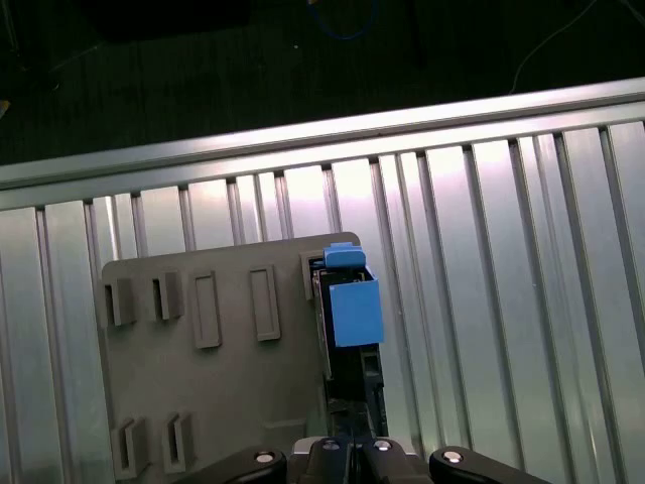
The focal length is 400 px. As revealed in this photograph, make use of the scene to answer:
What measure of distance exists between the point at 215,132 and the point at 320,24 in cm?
45.3

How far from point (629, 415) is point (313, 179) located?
1.058 ft

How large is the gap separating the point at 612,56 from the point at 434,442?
138.2 cm

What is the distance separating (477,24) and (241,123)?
2.514 ft

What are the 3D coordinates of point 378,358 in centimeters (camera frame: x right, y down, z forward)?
(2.4, 4.8, 17.1)

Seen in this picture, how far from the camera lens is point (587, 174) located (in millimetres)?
334

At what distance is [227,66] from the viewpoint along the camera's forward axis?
116.6 cm

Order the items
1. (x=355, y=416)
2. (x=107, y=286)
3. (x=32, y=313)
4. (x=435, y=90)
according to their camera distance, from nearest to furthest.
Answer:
1. (x=355, y=416)
2. (x=107, y=286)
3. (x=32, y=313)
4. (x=435, y=90)

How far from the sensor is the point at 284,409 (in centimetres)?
31.1

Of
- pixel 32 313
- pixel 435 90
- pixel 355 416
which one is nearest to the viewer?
pixel 355 416

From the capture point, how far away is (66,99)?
3.799ft

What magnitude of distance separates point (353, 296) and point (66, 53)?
1391 millimetres

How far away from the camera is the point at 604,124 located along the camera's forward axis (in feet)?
1.104

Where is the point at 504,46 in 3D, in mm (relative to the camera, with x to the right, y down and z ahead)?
(544, -599, 1182)

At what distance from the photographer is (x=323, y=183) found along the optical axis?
0.331m

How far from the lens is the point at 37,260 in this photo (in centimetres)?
31.9

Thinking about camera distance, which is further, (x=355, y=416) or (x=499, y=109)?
(x=499, y=109)

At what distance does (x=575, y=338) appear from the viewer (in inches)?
12.83

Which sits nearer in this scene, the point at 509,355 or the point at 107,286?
the point at 107,286

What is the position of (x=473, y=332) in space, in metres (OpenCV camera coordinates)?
(0.123, 0.070, 0.325)

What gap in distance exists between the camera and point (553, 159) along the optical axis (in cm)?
33.5

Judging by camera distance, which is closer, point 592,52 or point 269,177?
point 269,177

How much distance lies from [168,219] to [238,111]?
915mm
